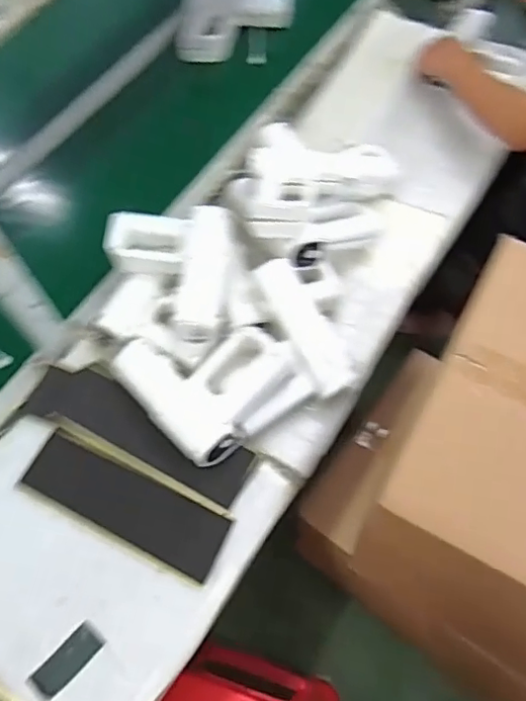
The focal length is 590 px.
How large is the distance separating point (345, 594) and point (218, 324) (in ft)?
3.253

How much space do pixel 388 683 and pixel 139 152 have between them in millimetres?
1436

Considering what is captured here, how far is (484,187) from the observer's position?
41.58 inches

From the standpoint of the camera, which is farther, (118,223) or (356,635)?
(356,635)

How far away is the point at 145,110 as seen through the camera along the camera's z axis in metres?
1.291

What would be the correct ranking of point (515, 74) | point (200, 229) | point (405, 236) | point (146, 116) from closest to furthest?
point (200, 229)
point (405, 236)
point (515, 74)
point (146, 116)

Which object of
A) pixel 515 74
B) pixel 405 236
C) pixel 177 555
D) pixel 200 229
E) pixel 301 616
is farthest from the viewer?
pixel 301 616

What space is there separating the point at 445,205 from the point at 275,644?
1.136m

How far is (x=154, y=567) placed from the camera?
793 mm

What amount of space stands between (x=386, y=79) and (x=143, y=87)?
51.9 centimetres

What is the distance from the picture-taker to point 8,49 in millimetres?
1482

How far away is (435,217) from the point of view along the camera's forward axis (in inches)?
40.42

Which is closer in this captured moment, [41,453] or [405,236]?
[41,453]

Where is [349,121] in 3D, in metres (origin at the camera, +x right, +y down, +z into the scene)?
(0.173, -0.456, 1.166)

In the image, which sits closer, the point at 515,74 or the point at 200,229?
the point at 200,229

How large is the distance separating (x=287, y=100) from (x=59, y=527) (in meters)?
0.924

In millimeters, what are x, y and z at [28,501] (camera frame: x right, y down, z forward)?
(-326, 210, 820)

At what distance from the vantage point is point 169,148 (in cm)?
134.3

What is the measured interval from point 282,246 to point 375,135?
1.269 feet

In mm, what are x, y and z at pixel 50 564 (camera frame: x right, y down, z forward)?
(-285, 287, 789)

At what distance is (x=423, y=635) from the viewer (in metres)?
1.488

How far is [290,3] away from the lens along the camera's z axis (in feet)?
4.215

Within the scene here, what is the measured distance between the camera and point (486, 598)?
142.1 centimetres
